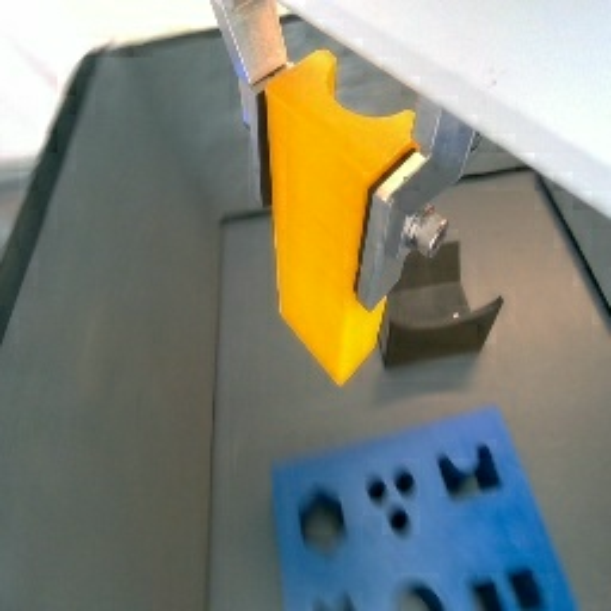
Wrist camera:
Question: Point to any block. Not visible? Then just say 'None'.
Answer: column 411, row 521

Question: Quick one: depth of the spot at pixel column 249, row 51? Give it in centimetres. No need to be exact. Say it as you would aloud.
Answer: Twelve centimetres.

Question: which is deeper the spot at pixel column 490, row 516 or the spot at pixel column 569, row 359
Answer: The spot at pixel column 569, row 359.

